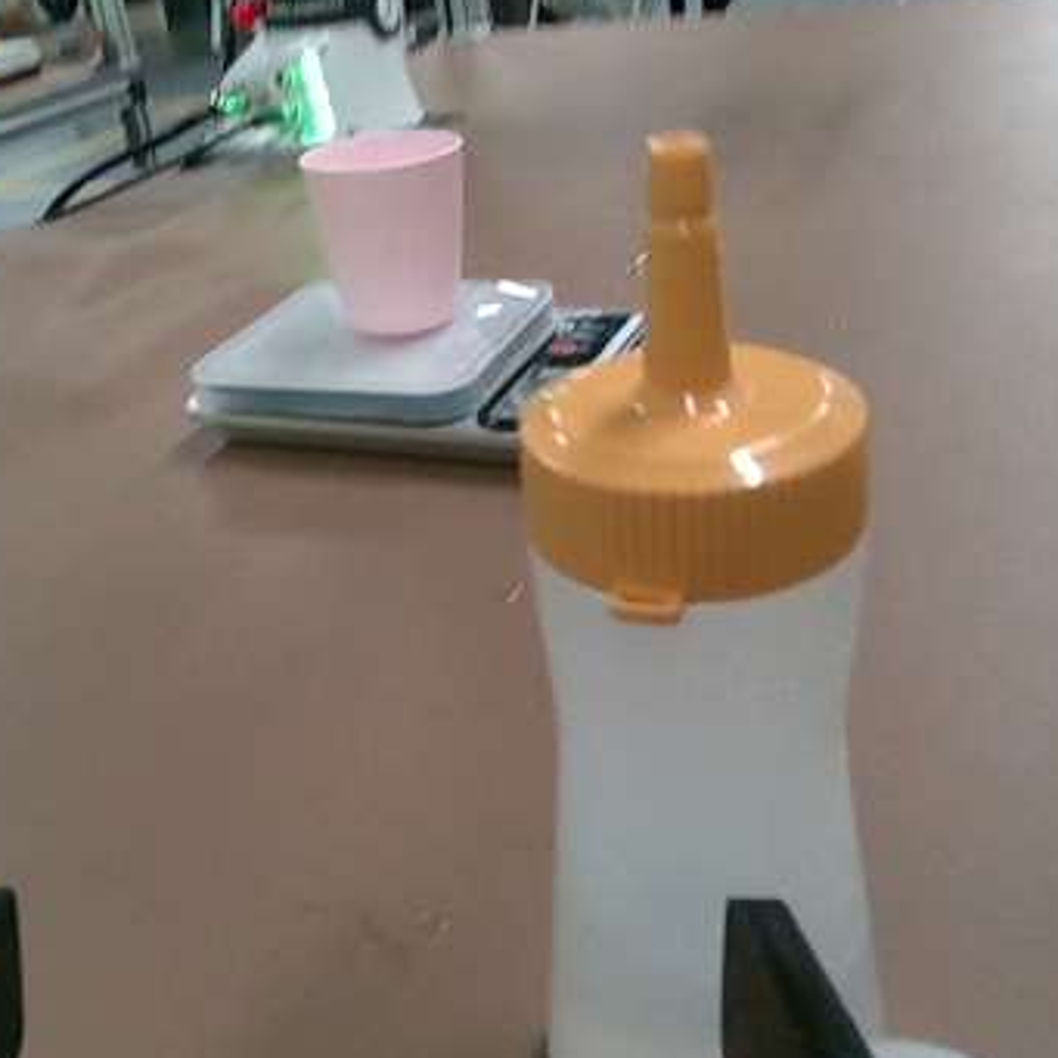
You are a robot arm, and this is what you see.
width of the cup located at [386, 197] in m? Roughly is fine. Reply in plain English.
Just about 0.06 metres.

Which is nearer to us in this shot, the bottle located at [696, 463] or the cup located at [386, 197]? Reply in plain English.
The bottle is nearer the lens.

